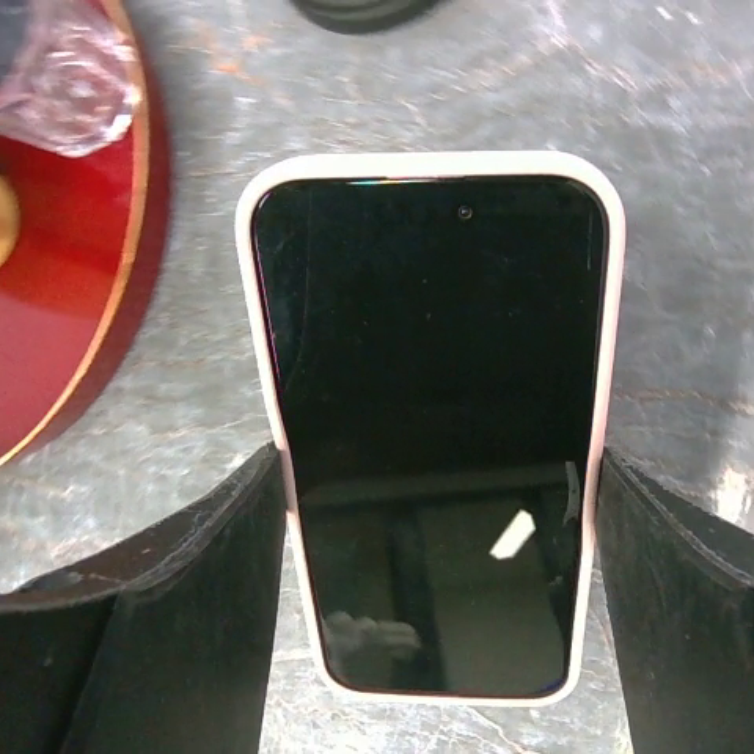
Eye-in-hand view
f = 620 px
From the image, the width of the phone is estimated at seven centimetres.
